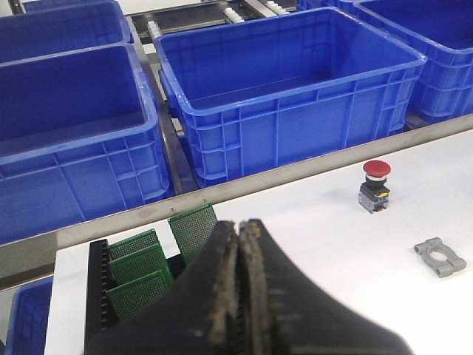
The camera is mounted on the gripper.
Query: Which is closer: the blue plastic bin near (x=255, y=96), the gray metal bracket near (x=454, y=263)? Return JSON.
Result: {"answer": "gray metal bracket"}
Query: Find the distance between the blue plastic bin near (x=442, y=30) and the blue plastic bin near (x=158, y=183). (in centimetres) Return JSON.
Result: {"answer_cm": 86.4}
